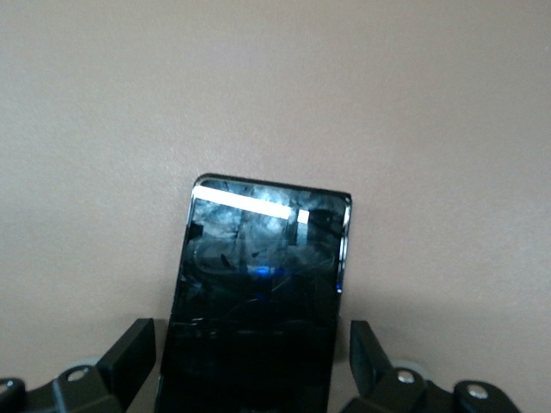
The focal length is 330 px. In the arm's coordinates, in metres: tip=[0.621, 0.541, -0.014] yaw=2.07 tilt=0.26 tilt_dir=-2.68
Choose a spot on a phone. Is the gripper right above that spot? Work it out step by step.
Phone: pixel (250, 346)
Going straight down, the gripper lands at: (255, 329)
Gap right in the picture ≈ -0.001 m
Gap up in the picture ≈ -0.004 m
Picture right, in the arm's axes = (cos(yaw), sin(yaw)) = (cos(2.07), sin(2.07)) = (-0.479, 0.878)
Picture up, in the arm's axes = (-sin(yaw), cos(yaw)) = (-0.878, -0.479)
Move = gap right * picture right + gap up * picture up = -0.001 * (-0.479, 0.878) + (-0.004) * (-0.878, -0.479) = (0.004, 0.001) m
Goal = tip + move = (0.621, 0.541) + (0.004, 0.001) = (0.625, 0.542) m
Length of the move = sqrt(0.004^2 + 0.001^2) = 0.004 m
Lined up (within 0.02 m)? 0.004 < 0.02, so yes
